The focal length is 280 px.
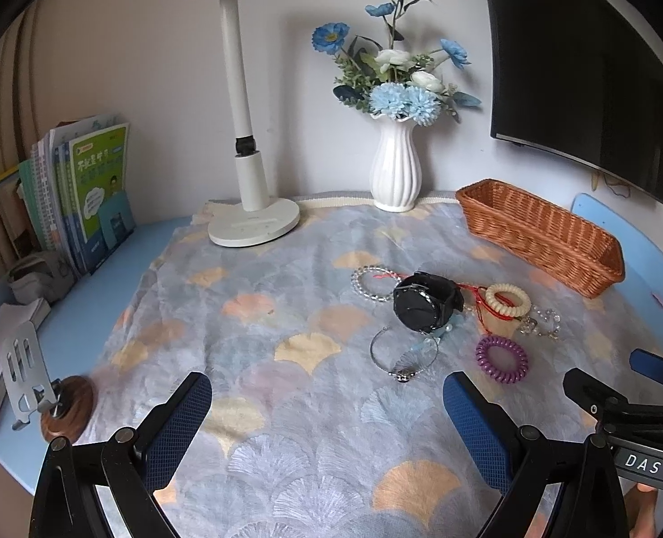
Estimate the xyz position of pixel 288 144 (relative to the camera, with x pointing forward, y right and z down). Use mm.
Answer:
(499, -81, -242)

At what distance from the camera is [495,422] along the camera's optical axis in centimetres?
6.5

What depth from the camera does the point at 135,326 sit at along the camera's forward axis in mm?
266

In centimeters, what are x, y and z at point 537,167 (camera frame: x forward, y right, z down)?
(51.1, 49.9, -26.1)

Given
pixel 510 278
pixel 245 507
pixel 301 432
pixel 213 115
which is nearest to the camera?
pixel 245 507

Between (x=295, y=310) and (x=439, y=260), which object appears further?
(x=439, y=260)

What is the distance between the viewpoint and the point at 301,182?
0.545m

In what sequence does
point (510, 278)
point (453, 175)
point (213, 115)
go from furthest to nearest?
1. point (453, 175)
2. point (213, 115)
3. point (510, 278)

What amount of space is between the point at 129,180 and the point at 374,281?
58.6 centimetres

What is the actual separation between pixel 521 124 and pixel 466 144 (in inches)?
5.55

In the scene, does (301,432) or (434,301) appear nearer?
(301,432)

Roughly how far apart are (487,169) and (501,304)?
1.379 ft

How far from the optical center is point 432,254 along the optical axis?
1.195ft

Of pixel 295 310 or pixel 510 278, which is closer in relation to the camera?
pixel 295 310

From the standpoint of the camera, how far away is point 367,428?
17.5 cm

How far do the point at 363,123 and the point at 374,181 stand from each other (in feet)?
0.426

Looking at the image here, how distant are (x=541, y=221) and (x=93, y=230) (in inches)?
33.61

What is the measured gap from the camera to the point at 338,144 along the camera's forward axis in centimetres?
50.3

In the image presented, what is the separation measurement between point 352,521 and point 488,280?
303 mm

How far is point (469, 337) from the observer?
0.789 ft

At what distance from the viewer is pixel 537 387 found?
0.182 meters

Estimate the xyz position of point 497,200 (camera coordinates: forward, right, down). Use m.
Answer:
(0.464, 0.323, -0.141)

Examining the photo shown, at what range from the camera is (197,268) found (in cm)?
36.2
